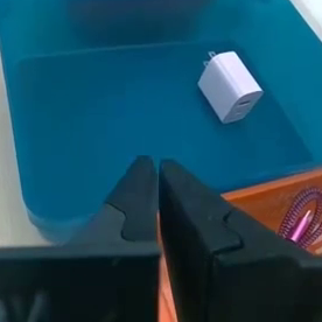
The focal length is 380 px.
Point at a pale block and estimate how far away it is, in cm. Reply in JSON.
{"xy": [231, 88], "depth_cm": 30.0}
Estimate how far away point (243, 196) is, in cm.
22.2
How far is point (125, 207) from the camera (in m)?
0.074
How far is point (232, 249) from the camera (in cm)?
6.1
